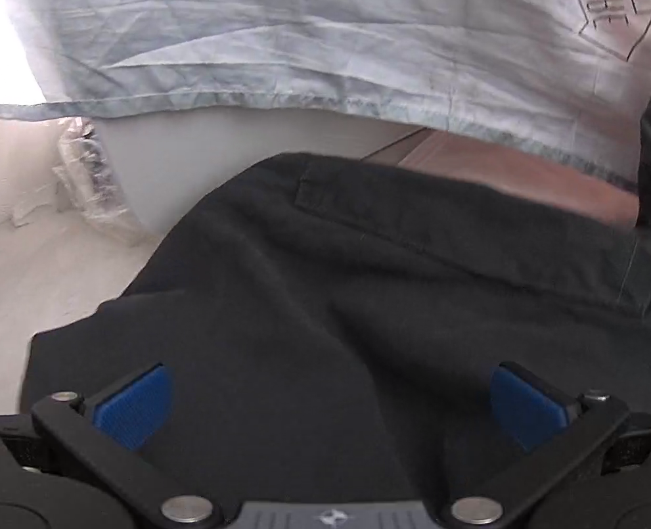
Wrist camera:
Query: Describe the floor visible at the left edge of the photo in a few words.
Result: a plain, off-white floor
Query: Find which of the spot at x=278, y=409 and the white floor at pixel x=3, y=271 lies farther from the camera. Tell me briefly.
Result: That would be the white floor at pixel x=3, y=271.
Query: Estimate the distance that separates the white floor at pixel x=3, y=271 and the crumpled plastic bag at pixel x=89, y=180. Use inches. Tell me briefly.
Result: Looks like 3.7 inches.
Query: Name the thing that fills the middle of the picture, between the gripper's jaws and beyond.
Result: black fabric, possibly a garment
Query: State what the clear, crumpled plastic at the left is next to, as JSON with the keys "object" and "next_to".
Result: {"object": "clear crumpled plastic", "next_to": "smooth white surface"}
Query: Is the crumpled plastic bag at pixel x=89, y=180 nearer than 5 inches to the camera or not? Write 1 for yes and 0 for no.
Result: 0
